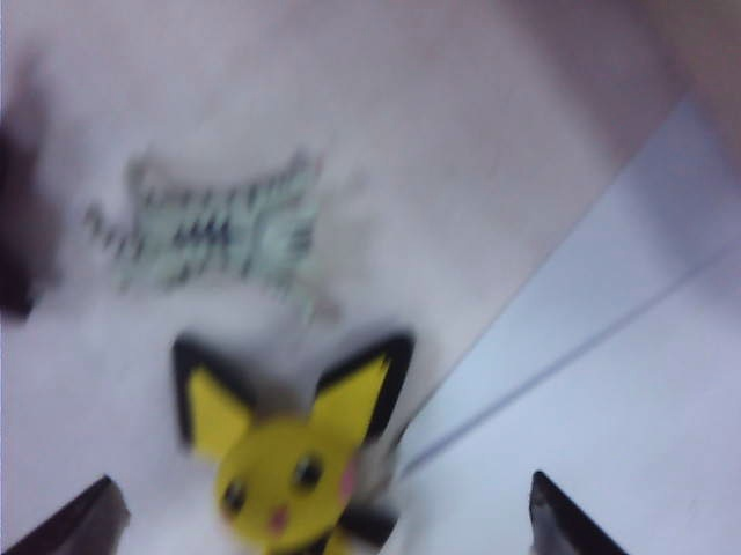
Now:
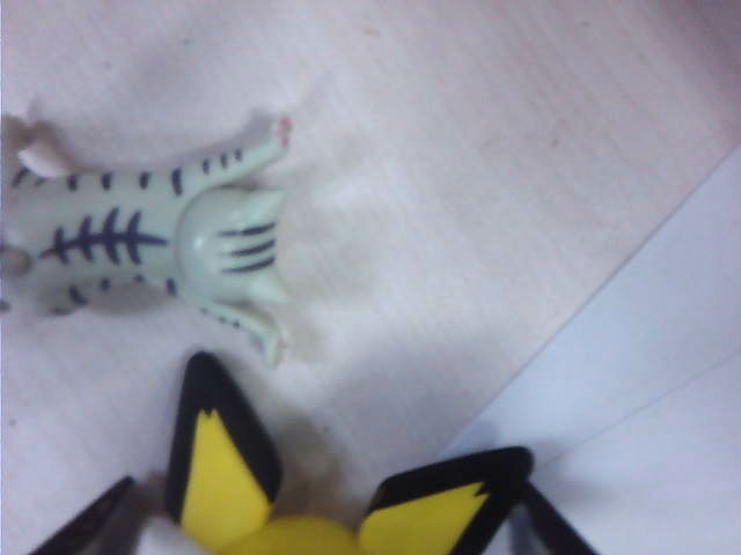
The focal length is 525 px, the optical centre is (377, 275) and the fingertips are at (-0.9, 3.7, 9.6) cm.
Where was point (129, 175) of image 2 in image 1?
[221, 194]
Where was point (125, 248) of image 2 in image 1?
[219, 243]
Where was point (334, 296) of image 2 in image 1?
[348, 278]
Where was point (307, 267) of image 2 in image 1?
[331, 258]
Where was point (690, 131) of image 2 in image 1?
[584, 170]
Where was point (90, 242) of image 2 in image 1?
[198, 239]
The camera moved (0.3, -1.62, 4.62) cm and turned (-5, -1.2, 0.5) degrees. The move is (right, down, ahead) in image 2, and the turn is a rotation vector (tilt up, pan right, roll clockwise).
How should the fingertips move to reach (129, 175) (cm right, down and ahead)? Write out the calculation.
Match in image 1: (221, 194)
Lens distortion: small
Corrected for the turn = (221, 194) rotated by (5, 1.2, -0.5) degrees = (229, 148)
Disparity in x = 229 - 129 = 100 px
Pixels from centre = 229 - 377 = -148 px
Depth = (focal length * move right - pixels from centre * move ahead) / disparity = (525 * 0.3 - (-148) * 4.62) / 100 = (157.5 - (-683.76)) / 100 = 841.26 / 100 = 8.4 cm
Right of the camera = (x - centre x) * depth / focal length = (129 - 377) * 8.4 / 525 = -4.0 cm
Down from the camera = (y - centre y) * depth / focal length = (175 - 275) * 8.4 / 525 = -1.6 cm
Offset = (right, down, depth) - fingertips = (-4.0, -1.6, 8.4) - (-0.9, 3.7, 9.6) = (-3.1, -5.3, -1.2) cm
Between the fingers? no
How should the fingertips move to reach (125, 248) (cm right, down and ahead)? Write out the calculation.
Match in image 1: (219, 243)
Lens distortion: small
Corrected for the turn = (219, 243) rotated by (5, 1.2, -0.5) degrees = (229, 198)
Disparity in x = 229 - 125 = 104 px
Pixels from centre = 229 - 377 = -148 px
Depth = (focal length * move right - pixels from centre * move ahead) / disparity = (525 * 0.3 - (-148) * 4.62) / 104 = (157.5 - (-683.76)) / 104 = 841.26 / 104 = 8.1 cm
Right of the camera = (x - centre x) * depth / focal length = (125 - 377) * 8.1 / 525 = -3.9 cm
Down from the camera = (y - centre y) * depth / focal length = (248 - 275) * 8.1 / 525 = -0.4 cm
Offset = (right, down, depth) - fingertips = (-3.9, -0.4, 8.1) - (-0.9, 3.7, 9.6) = (-3.0, -4.1, -1.5) cm
Between the fingers? no
